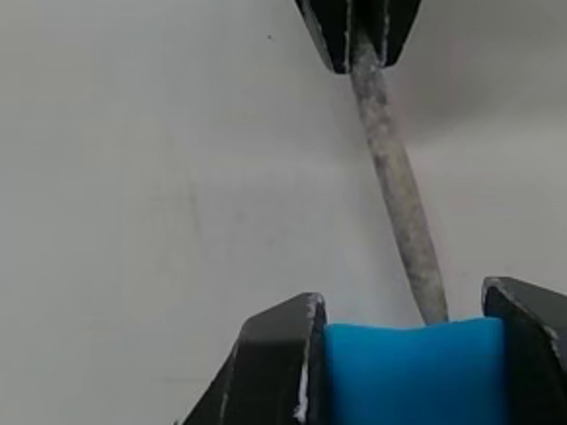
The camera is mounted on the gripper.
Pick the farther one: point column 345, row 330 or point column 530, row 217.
point column 530, row 217

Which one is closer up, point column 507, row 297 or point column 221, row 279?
point column 507, row 297

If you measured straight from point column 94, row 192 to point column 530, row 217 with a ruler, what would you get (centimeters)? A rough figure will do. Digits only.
7

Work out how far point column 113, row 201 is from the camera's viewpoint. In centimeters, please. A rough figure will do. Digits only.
12

